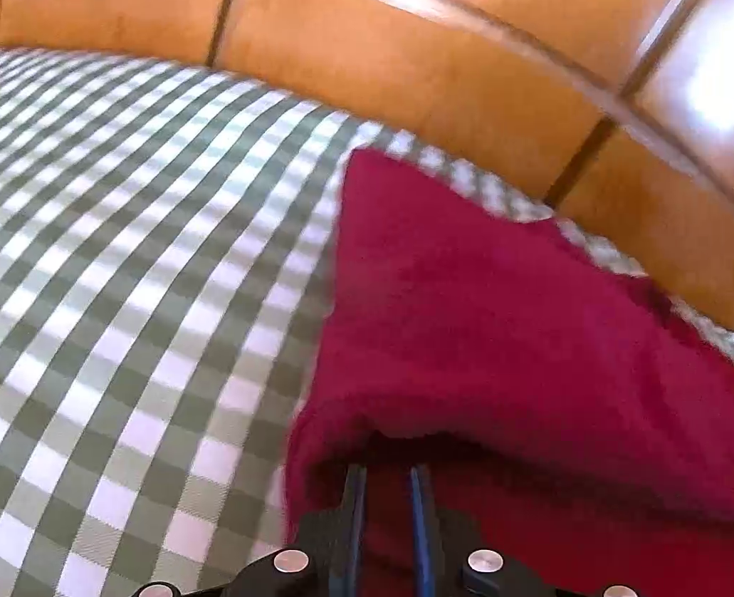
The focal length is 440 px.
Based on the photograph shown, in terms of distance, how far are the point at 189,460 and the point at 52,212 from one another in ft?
0.546

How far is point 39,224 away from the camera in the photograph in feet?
0.613

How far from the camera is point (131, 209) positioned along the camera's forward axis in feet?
0.708

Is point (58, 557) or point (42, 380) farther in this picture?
point (42, 380)

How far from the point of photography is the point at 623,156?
393mm

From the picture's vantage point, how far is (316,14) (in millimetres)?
388

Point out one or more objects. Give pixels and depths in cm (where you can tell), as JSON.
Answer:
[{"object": "dark red garment", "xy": [533, 336]}, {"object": "green-and-white checked cloth", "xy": [70, 251], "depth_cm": 18.3}]

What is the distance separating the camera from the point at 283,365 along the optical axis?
0.179 metres

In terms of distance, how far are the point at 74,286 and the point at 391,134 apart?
29.9cm

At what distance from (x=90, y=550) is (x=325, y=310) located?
14.6 centimetres

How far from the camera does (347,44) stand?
40.3cm

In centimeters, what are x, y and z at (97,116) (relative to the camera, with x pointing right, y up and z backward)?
(-20.4, 14.7, -26.9)

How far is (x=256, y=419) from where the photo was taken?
0.159 metres

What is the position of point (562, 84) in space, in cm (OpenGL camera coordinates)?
(18.9, 22.3, -37.2)

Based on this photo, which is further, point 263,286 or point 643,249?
point 643,249

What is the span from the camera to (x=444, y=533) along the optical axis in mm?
82

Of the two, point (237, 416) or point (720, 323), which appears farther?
point (720, 323)

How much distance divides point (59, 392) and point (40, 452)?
2.6 centimetres
